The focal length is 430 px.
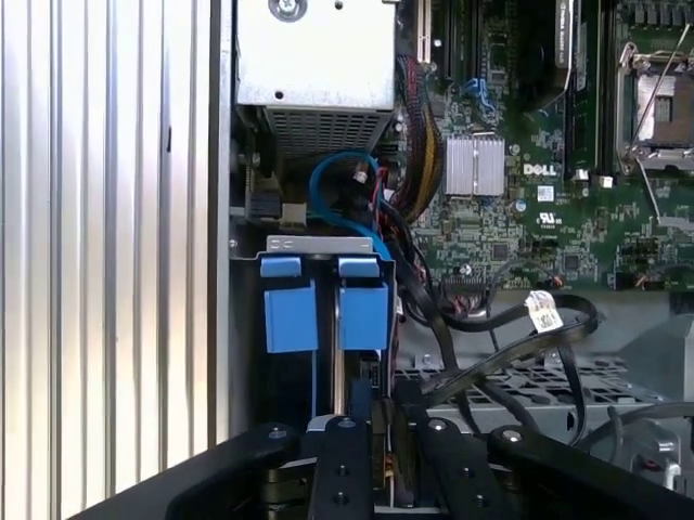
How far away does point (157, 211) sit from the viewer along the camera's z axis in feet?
1.071

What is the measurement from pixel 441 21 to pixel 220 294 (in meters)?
0.268

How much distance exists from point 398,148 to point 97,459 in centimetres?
32.8

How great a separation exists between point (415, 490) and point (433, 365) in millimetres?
236

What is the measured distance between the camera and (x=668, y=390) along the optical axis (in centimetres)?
26.4

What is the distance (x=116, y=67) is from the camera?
0.322 metres

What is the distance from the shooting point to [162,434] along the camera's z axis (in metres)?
0.330

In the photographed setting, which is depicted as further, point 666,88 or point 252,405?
point 666,88

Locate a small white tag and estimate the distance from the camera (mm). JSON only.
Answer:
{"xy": [545, 315], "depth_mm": 207}

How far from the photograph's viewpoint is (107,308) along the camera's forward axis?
0.324 meters

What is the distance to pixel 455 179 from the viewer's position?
1.024 feet

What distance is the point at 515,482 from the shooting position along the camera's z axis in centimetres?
9.8

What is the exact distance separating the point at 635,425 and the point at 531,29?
0.250 metres

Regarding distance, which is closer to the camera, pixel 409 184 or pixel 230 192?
pixel 230 192

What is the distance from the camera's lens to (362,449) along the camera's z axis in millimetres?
101

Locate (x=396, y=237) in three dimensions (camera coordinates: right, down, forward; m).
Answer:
(0.028, -0.016, 0.246)

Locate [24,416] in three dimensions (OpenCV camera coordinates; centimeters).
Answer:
(-24.4, 11.4, 32.0)

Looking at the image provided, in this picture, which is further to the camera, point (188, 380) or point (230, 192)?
point (188, 380)
